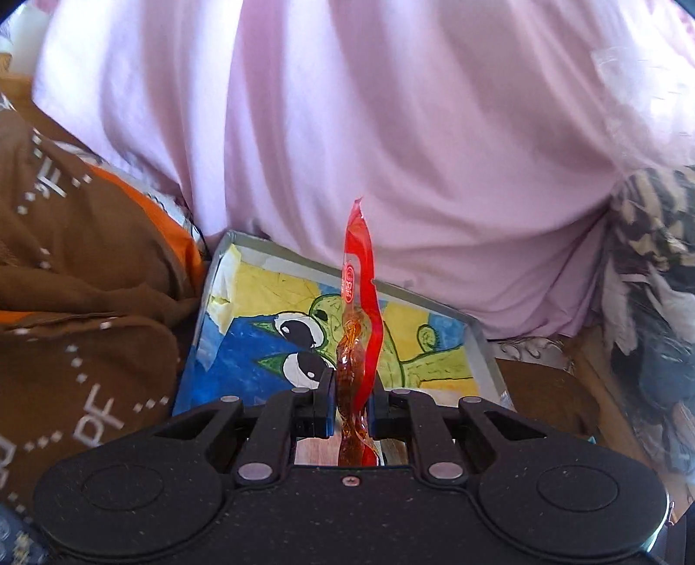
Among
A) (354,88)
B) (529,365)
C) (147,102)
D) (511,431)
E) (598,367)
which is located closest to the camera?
(511,431)

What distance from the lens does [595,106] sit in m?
0.276

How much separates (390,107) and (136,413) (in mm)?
315

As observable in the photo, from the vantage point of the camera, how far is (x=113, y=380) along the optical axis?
13.6 centimetres

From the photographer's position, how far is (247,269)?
0.313m

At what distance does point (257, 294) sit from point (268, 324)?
0.112ft

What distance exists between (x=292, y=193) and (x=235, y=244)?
77 mm

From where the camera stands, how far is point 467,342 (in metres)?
0.438

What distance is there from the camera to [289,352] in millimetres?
284

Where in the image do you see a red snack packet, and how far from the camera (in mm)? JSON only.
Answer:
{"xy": [359, 330], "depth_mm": 134}

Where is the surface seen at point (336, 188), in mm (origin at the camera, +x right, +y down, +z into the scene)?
(-14, -100, 285)

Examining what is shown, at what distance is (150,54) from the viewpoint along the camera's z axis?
17.2cm

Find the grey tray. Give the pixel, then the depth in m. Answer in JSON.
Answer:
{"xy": [478, 348], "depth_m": 0.424}

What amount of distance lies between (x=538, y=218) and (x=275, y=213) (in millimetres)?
329

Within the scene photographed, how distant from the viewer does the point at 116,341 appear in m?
0.136

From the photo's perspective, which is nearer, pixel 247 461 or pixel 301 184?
pixel 247 461

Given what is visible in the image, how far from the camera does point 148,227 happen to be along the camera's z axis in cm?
18.5

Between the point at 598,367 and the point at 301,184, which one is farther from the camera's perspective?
the point at 598,367

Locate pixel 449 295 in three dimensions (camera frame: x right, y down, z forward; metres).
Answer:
(0.127, -0.005, 0.409)
